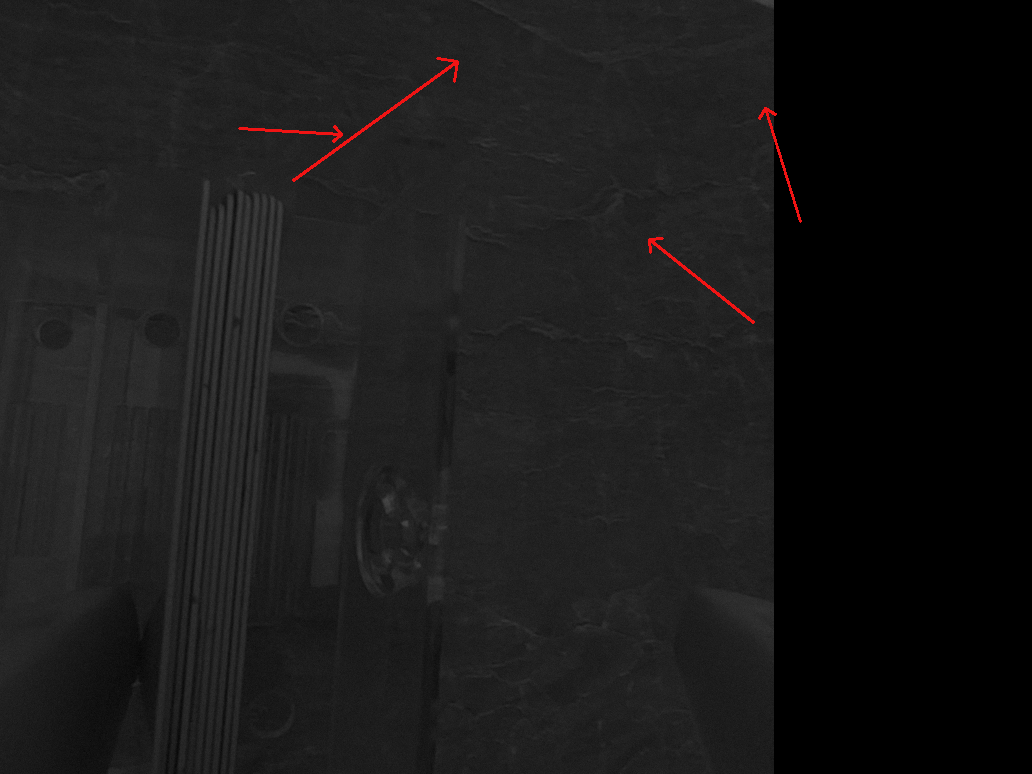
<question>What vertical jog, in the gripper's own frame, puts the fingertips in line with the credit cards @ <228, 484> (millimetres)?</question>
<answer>up 26 mm</answer>
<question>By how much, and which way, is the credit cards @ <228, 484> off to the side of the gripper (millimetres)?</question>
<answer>left 23 mm</answer>
